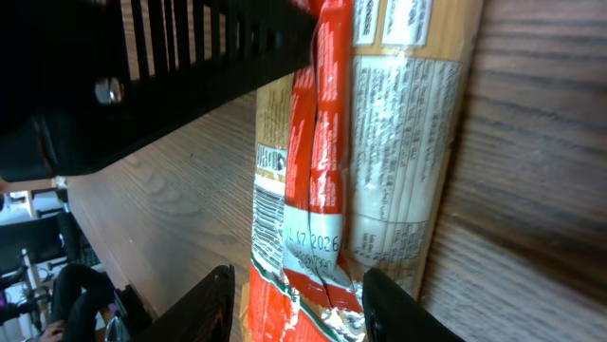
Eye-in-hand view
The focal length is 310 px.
farther from camera (the spot at pixel (305, 157) vs the spot at pixel (188, 144)) ... The spot at pixel (188, 144)
farther from camera (the spot at pixel (246, 219) vs the spot at pixel (229, 70)) ... The spot at pixel (246, 219)
the spot at pixel (369, 31) z-depth ... 3.4 inches
point-to-point distance the spot at pixel (469, 208)–the spot at pixel (229, 70) ... 3.6 inches
the spot at pixel (469, 208) distance from lens ... 4.2 inches
